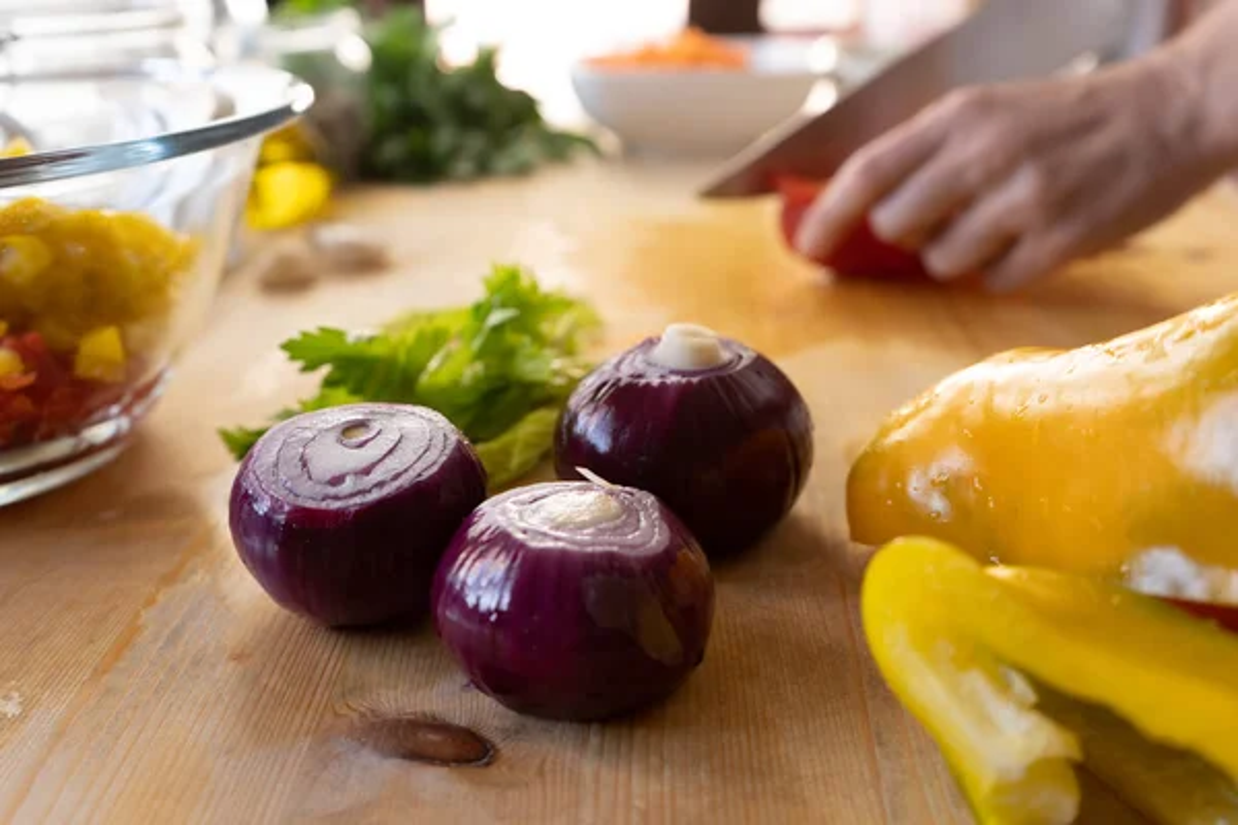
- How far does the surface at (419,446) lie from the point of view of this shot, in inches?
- 21.5 in
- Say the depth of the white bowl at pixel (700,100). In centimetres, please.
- 101.9 cm
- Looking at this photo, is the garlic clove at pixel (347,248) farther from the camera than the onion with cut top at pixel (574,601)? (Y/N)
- Y
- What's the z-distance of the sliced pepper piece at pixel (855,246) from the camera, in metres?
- 0.790 m
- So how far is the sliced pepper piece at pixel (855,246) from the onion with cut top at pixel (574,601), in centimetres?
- 33.0 cm
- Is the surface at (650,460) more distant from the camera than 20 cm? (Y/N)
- Y
